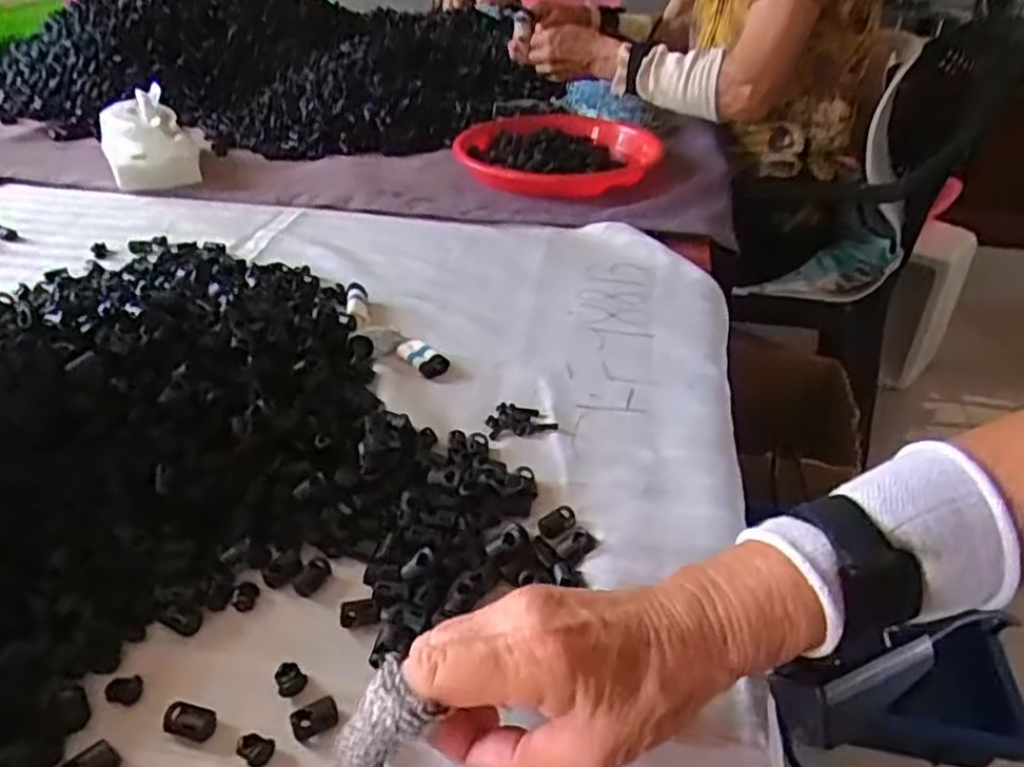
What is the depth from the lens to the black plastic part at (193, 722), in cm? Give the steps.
Edge pixels: (163, 714), (215, 730)
True size parallel to the image plane ≈ 2.3 cm
Size in the image = √((215 − 163)² + (730 − 714)²) = 54 px
Focal length ≈ 720 px
Distance from the camera = focal length × true size ÷ size in the image = 720 × 2.3 ÷ 54 = 30.7 cm
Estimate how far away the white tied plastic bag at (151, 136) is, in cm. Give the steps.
Edge pixels: (153, 82), (153, 191)
True size parallel to the image plane ≈ 12.0 cm
Size in the image = 191 − 82 = 109 px
Distance from the camera = focal length × true size ÷ size in the image = 720 × 12.0 ÷ 109 = 79.3 cm
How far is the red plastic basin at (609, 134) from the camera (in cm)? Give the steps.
Edge pixels: (452, 153), (664, 153)
True size parallel to the image plane ≈ 22.9 cm
Size in the image = 664 − 452 = 212 px
Distance from the camera = focal length × true size ÷ size in the image = 720 × 22.9 ÷ 212 = 77.8 cm
